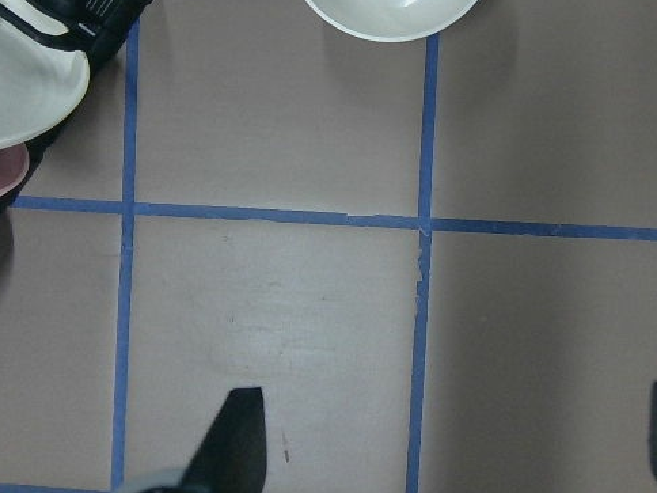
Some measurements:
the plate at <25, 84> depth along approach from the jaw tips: 30.8 centimeters.
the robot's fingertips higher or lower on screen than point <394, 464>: Higher.
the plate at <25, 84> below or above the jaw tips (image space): Above.
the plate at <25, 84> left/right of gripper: Left.
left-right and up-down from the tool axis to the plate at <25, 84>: Left: 29.1 centimeters; up: 8.7 centimeters.
